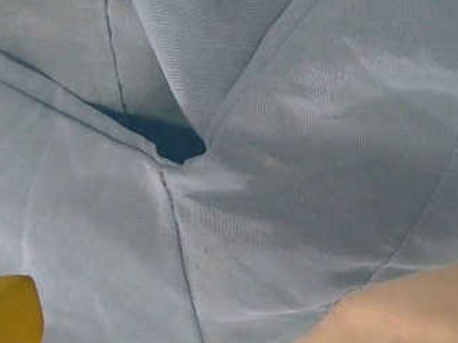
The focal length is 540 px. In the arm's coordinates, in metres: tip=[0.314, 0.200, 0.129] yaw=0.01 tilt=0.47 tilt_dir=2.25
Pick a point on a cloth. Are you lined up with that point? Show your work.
Cloth: pixel (269, 37)
Going straight down, the gripper lands at: (338, 187)
Error right in the image: about -0.024 m
Error up in the image: about 0.047 m
Image right, in the arm's axes = (cos(yaw), sin(yaw)) = (cos(0.01), sin(0.01)) = (1.000, 0.010)
Image up, in the arm's axes = (-sin(yaw), cos(yaw)) = (-0.010, 1.000)
Move = error right * image right + error up * image up = -0.024 * (1.000, 0.010) + 0.047 * (-0.010, 1.000) = (-0.024, 0.047) m
New position = tip + move = (0.314, 0.200) + (-0.024, 0.047) = (0.290, 0.247) m
Distance to move = sqrt((-0.024)^2 + 0.047^2) = 0.053 m
Lined up (within 0.02 m)? 0.053 >= 0.02, so no
